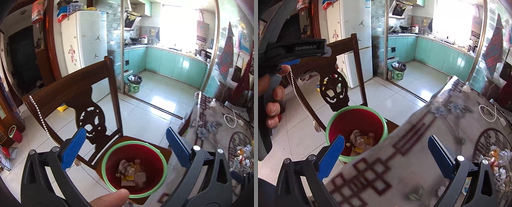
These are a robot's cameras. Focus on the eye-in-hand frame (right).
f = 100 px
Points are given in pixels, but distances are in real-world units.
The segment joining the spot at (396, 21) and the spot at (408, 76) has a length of 1.64 m.
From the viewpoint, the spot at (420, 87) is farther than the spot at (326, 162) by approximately 1.67 m.
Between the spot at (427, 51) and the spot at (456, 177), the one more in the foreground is the spot at (456, 177).
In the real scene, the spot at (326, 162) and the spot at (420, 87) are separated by 1.83 m, point to point.
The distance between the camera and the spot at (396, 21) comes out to 2.06 m.
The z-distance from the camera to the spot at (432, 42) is 2.00 m.
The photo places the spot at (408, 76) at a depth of 1.96 m.
